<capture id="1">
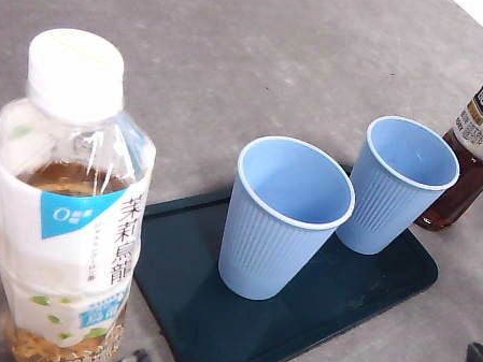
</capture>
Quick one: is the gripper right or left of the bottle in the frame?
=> Right.
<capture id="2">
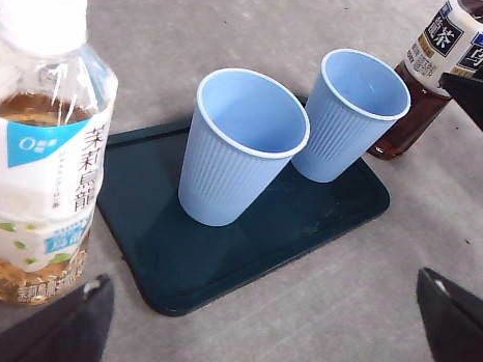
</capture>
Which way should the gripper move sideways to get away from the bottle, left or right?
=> Right.
